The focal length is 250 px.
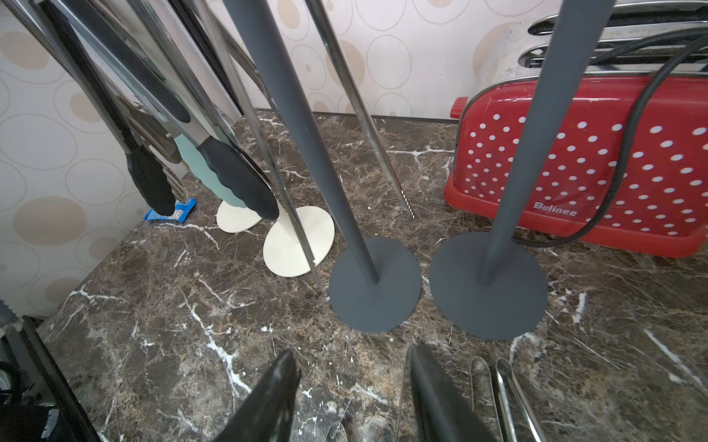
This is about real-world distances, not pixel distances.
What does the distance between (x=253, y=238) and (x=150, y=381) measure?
0.253 m

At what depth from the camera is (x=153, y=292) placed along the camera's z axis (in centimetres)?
48.1

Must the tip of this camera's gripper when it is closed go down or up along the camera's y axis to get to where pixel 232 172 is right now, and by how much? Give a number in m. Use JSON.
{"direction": "up", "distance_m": 0.090}

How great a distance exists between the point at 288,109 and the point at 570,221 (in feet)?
1.157

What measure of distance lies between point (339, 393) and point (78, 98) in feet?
2.554

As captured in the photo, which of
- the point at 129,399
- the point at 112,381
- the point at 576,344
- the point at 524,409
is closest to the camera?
the point at 524,409

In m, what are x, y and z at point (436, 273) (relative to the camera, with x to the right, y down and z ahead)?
(0.119, 0.072, 0.350)

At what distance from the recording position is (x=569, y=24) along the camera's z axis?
0.365 feet

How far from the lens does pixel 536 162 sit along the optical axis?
0.165 meters

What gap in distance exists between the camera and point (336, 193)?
21.2 cm

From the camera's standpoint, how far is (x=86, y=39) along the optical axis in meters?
0.171

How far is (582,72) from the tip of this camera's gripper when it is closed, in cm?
16.6

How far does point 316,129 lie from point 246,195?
10.8cm

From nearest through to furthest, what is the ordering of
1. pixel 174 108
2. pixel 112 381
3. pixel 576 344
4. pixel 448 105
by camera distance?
pixel 174 108
pixel 576 344
pixel 112 381
pixel 448 105

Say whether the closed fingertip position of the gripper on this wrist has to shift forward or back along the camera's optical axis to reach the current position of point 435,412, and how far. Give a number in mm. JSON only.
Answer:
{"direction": "back", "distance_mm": 27}

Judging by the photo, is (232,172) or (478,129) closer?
(232,172)

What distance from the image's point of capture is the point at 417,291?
1.126 ft

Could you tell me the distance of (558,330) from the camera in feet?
0.921

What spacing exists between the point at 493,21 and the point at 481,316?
1.425ft

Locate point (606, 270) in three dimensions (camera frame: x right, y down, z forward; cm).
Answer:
(30.8, 5.9, 30.0)

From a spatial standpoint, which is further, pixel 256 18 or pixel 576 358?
pixel 576 358

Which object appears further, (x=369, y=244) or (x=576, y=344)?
(x=369, y=244)

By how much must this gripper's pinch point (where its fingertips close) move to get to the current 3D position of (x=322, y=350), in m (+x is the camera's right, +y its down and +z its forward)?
(-0.042, 0.116, 0.242)

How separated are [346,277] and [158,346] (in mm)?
334

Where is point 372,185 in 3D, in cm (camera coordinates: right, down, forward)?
(3.9, -6.2, 48.4)

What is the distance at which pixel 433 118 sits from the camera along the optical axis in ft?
1.825

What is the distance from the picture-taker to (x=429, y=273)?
0.353 meters
